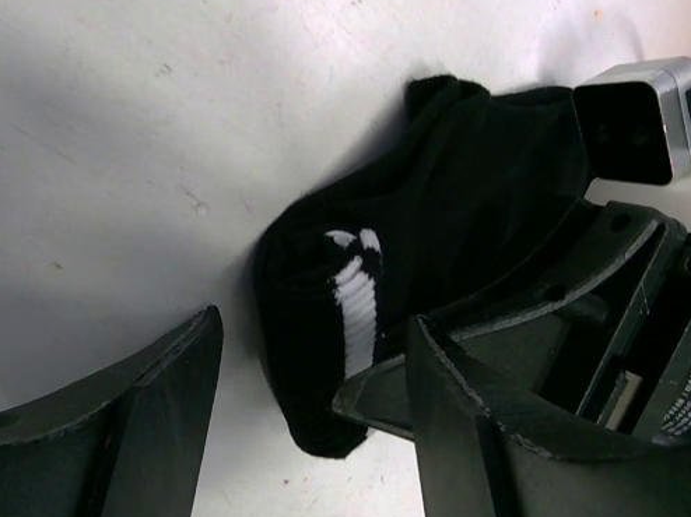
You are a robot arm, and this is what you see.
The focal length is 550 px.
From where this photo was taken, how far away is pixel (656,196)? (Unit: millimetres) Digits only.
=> 212
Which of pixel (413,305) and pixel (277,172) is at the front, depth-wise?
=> pixel (277,172)
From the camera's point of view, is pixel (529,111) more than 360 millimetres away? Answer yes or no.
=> No
